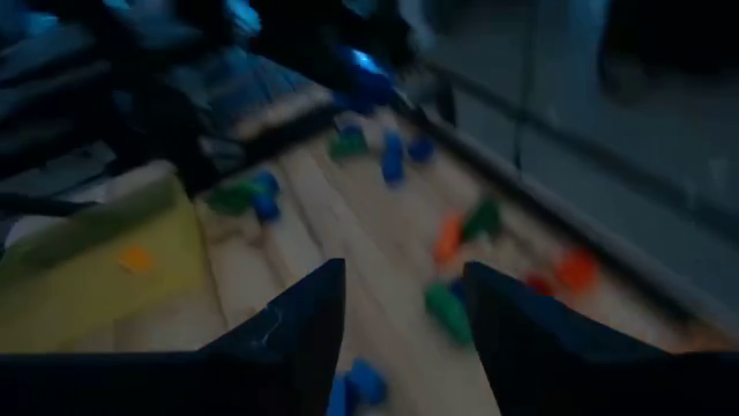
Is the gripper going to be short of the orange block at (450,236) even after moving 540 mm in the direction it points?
No

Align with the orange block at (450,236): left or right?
Right

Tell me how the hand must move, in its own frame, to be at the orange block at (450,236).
Right: 78 mm, down: 124 mm and forward: 300 mm

